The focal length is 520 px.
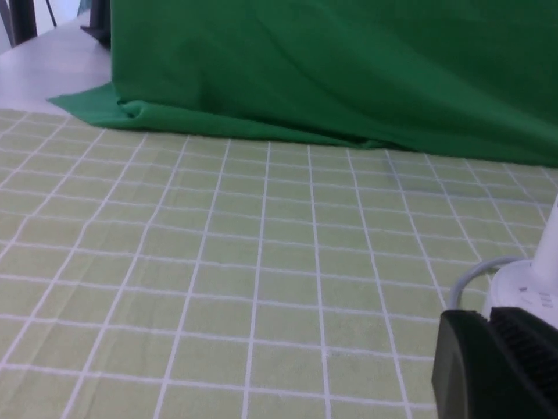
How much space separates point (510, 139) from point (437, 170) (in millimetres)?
104

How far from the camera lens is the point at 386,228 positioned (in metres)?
0.489

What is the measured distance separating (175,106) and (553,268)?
1.525ft

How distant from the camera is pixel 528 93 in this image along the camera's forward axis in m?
0.622

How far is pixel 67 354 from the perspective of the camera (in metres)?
0.322

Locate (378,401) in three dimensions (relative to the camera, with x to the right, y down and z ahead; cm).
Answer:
(5.9, 11.4, 31.1)

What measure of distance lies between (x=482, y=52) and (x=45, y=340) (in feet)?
1.764

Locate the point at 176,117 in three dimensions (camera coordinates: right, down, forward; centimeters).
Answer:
(-12.3, -11.1, 63.8)

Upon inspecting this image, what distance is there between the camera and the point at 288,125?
2.165ft

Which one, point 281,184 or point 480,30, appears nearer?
point 281,184

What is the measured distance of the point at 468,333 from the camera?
0.337 feet

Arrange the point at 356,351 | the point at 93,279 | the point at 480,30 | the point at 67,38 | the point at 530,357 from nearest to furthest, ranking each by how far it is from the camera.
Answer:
the point at 530,357, the point at 356,351, the point at 93,279, the point at 480,30, the point at 67,38

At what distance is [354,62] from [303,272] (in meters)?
0.307

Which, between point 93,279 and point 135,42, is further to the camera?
point 135,42

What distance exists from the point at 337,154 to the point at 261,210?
174 millimetres

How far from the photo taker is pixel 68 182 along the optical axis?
51.4 centimetres

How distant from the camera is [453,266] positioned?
1.457 ft

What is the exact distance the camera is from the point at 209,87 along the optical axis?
2.140ft

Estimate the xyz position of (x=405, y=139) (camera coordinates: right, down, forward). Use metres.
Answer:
(0.157, -0.086, 0.650)

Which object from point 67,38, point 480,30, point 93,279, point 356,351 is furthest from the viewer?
point 67,38

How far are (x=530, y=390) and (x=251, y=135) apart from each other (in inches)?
22.74

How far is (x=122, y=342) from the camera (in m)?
0.335
